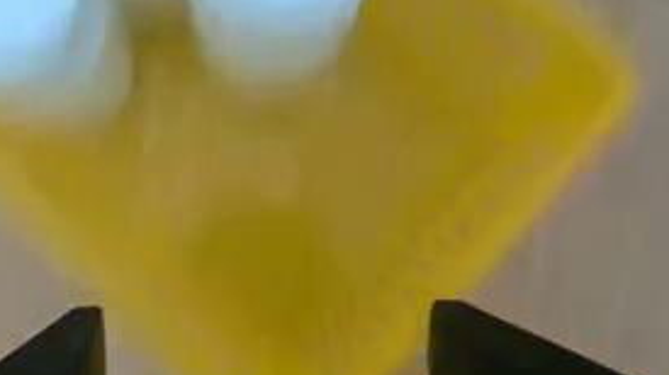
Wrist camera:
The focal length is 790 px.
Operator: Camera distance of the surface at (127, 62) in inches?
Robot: 8.2 in
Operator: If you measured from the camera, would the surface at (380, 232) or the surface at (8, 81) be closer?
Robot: The surface at (8, 81)
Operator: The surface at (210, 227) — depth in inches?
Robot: 8.7 in
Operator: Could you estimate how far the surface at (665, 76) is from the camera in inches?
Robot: 9.6 in
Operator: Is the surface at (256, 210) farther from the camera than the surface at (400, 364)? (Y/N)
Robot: Y
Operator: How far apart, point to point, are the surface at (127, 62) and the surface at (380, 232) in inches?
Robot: 3.3 in
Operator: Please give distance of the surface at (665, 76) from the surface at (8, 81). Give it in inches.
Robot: 7.2 in
